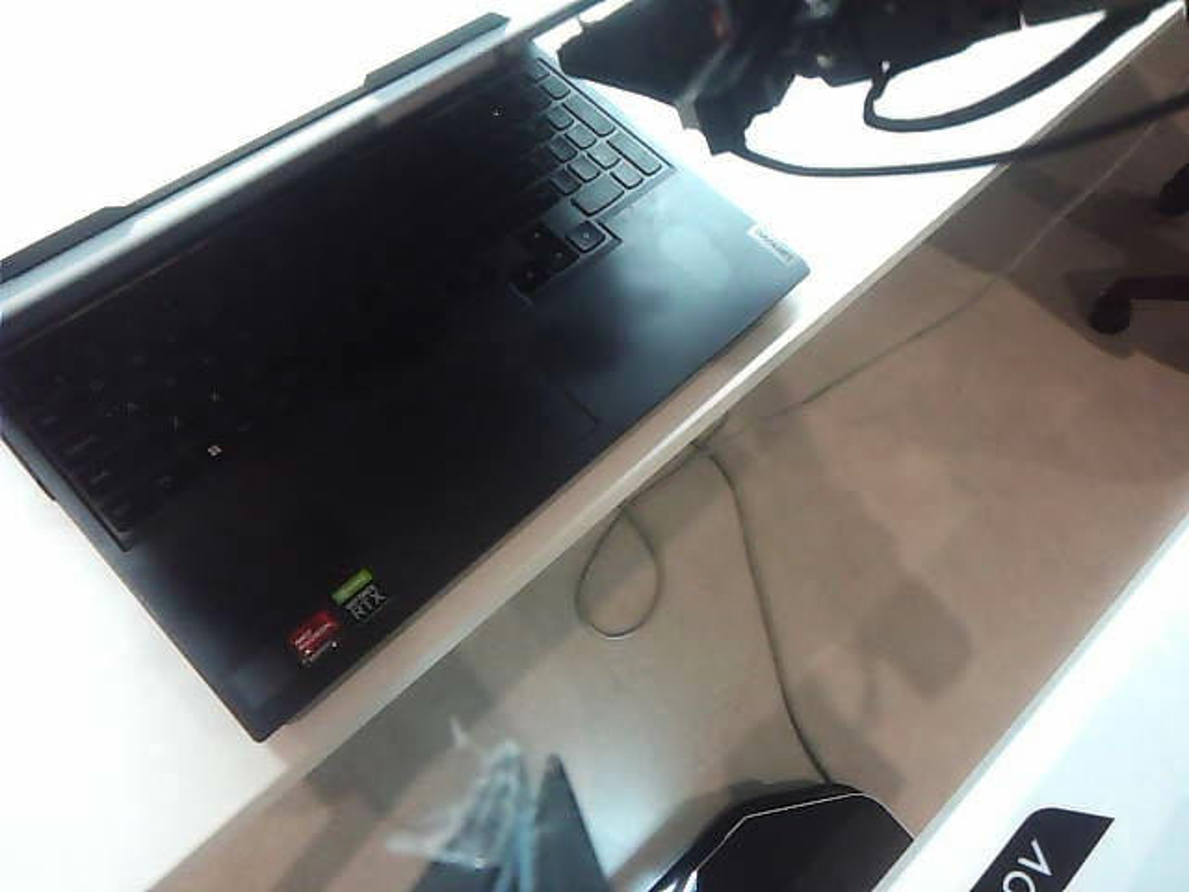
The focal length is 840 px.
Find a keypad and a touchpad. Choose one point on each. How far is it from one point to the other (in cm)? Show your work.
Keypad: at (277, 354), depth ≈ 39.7 cm
Touchpad: at (463, 437), depth ≈ 39.0 cm
Offset across the image ≈ 9.6 cm
Depth offset = 39.7 - 39.0 = 0.7 cm
Straight-line distance = sqrt(offset across the image^2 + depth offset^2) = sqrt(9.6^2 + 0.7^2) = 9.6 cm
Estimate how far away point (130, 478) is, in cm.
36.0
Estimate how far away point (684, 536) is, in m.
1.232
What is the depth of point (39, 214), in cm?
44.0
